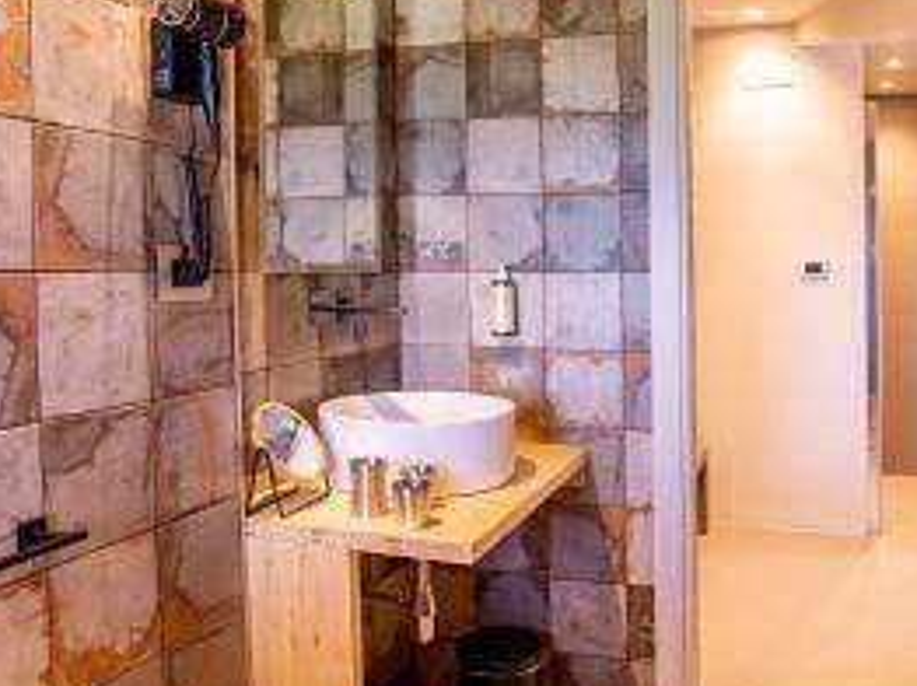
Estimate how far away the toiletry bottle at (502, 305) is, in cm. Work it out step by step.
Opposite edges: (504, 264), (504, 338)
Real size ≈ 20.1 cm
Apparent size = 338 - 264 = 74 px
Focal length ≈ 820 px
Depth = focal length × real size / apparent size = 820 × 20.1 / 74 = 222.7 cm
